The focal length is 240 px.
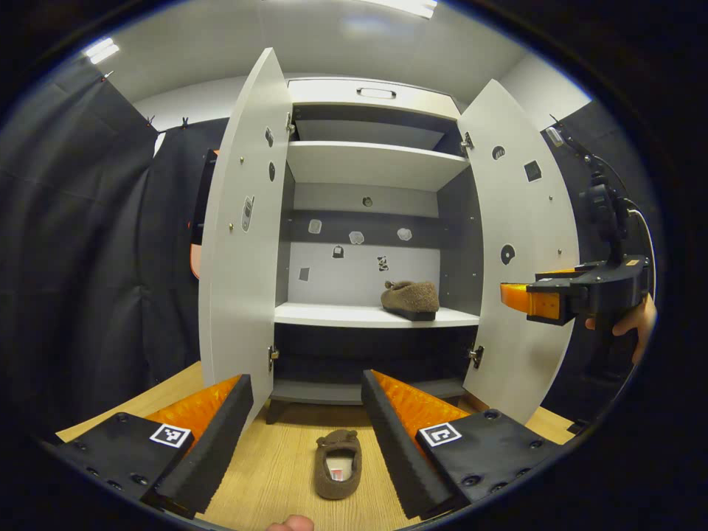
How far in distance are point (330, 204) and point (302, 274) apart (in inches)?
10.63

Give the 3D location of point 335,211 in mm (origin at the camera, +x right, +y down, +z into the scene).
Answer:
(-53, -195, 730)

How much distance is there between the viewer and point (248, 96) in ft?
0.721

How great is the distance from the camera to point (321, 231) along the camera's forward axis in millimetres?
731

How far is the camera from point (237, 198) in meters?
0.248

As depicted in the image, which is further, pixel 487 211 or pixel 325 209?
pixel 325 209

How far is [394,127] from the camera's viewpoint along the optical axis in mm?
594

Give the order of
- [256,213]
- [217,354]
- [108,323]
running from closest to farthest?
[217,354], [256,213], [108,323]

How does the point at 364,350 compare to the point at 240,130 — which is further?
the point at 364,350

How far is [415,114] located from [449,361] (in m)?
0.778

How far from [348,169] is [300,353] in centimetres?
63.7

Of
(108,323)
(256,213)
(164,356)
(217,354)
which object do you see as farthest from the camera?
(164,356)

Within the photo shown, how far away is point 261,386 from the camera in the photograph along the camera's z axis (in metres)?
0.356

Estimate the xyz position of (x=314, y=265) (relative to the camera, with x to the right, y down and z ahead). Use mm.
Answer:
(-123, -1, 731)

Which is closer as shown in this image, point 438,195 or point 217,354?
point 217,354

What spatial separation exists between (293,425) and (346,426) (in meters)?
0.130

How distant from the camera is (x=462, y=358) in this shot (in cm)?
52.2

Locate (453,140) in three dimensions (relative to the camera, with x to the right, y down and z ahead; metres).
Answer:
(0.318, -0.414, 0.570)

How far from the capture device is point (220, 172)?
0.204 m

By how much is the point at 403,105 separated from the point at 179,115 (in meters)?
1.250

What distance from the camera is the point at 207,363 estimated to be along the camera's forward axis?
191 mm

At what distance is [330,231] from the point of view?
0.735 m

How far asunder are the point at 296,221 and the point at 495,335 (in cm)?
65.2
